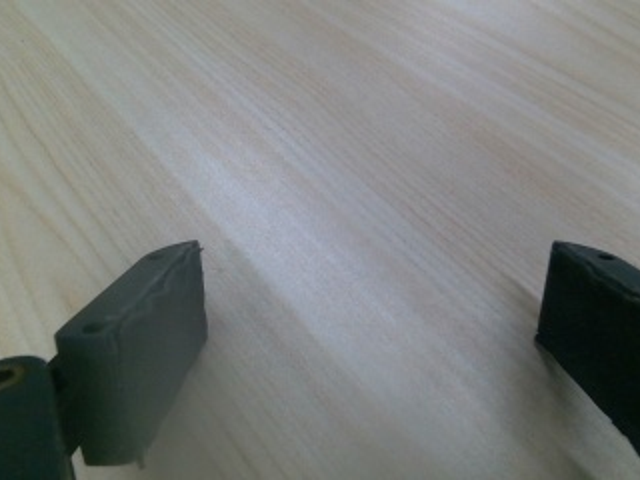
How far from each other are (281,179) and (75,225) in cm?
5.7

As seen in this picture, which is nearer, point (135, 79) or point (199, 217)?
point (199, 217)

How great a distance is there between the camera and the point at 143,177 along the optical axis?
0.126 metres

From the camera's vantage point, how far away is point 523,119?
132 millimetres

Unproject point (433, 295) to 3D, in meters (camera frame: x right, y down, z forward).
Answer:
(0.028, 0.014, 0.106)

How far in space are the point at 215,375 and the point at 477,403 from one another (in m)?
0.059

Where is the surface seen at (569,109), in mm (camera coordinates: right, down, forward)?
(79, -41, 134)

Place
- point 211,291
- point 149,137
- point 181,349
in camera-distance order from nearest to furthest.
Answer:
point 181,349 → point 211,291 → point 149,137

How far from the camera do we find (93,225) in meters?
0.119

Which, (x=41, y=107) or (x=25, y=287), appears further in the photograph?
(x=41, y=107)

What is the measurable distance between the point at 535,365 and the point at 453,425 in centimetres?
2.4

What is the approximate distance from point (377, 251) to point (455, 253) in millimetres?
20

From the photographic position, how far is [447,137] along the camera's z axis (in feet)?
0.426

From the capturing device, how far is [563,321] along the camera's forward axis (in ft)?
0.261

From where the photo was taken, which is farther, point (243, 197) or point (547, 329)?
point (243, 197)

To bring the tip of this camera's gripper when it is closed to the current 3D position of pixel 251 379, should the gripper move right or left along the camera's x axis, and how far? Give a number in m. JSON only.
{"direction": "left", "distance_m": 0.028}

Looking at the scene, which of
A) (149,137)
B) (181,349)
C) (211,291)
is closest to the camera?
(181,349)

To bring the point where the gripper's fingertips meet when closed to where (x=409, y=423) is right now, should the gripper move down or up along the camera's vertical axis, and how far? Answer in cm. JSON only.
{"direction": "down", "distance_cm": 3.3}

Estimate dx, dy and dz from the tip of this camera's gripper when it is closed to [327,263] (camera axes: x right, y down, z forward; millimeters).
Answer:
(-11, -1, -1)

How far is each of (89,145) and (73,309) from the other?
53 millimetres

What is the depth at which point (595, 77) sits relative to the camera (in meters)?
0.140

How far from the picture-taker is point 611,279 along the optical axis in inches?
2.70

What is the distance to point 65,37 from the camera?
0.516 feet

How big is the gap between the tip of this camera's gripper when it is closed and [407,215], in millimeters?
18

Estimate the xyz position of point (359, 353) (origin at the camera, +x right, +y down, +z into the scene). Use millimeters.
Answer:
(9, 26, 100)

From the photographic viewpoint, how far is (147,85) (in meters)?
0.144

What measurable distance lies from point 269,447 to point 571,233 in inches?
3.64
